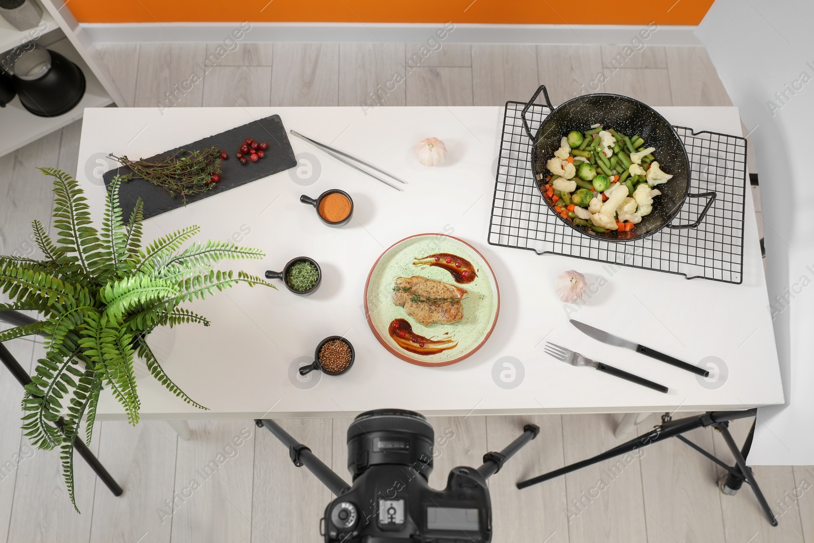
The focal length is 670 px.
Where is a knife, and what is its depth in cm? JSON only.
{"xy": [637, 347], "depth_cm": 107.2}
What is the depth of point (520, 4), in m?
1.689
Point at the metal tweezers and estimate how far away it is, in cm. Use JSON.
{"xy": [348, 163], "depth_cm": 115.2}
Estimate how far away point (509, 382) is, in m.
1.058
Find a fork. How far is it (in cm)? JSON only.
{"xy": [598, 366], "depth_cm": 105.7}
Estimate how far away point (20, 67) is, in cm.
146.8
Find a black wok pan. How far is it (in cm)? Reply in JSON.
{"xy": [627, 125], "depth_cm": 111.3}
